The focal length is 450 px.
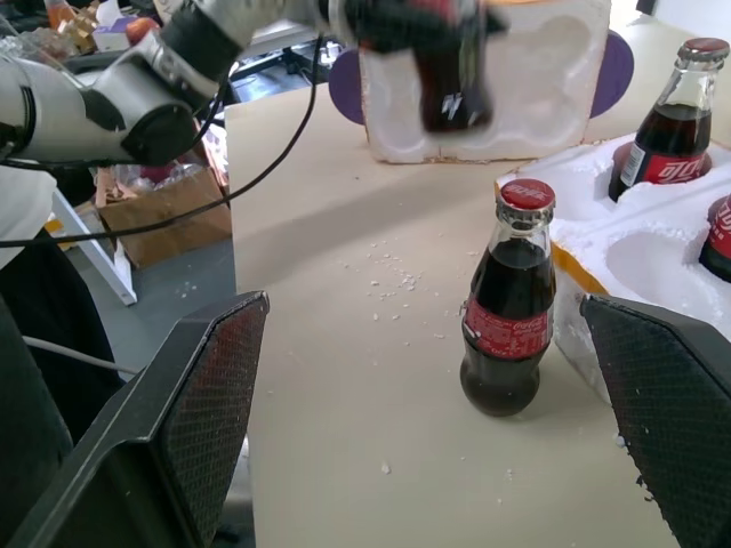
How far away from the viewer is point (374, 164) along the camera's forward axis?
1.938 feet

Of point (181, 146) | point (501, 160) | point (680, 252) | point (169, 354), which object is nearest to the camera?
point (169, 354)

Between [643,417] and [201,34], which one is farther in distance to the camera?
[201,34]

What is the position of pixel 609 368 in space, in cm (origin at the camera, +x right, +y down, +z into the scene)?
(5.2, 2.0, 9.3)

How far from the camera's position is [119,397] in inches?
2.47

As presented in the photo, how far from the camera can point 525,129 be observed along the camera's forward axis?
522 millimetres

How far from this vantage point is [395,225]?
1.626 feet

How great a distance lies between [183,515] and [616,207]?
37.0 cm

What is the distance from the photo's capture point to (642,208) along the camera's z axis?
0.339 meters

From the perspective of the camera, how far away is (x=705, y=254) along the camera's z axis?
30.3 cm

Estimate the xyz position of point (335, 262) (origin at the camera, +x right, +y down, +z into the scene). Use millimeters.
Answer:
(-25, -12, 464)

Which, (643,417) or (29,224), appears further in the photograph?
(29,224)

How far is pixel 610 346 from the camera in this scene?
0.093 metres

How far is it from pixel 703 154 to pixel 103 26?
1355 mm

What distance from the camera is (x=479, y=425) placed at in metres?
0.322

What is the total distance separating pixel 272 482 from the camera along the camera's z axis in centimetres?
31.8

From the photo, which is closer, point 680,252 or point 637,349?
point 637,349

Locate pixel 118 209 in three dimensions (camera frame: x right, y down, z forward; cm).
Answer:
(-79.6, -21.2, 147.5)

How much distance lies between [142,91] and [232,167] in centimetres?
27.4

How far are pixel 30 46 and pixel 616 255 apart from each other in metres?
1.437

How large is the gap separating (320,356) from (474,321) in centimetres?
15.6

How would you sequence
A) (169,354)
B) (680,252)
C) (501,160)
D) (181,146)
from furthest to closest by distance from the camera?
1. (501,160)
2. (181,146)
3. (680,252)
4. (169,354)

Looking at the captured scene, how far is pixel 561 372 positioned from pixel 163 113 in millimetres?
370
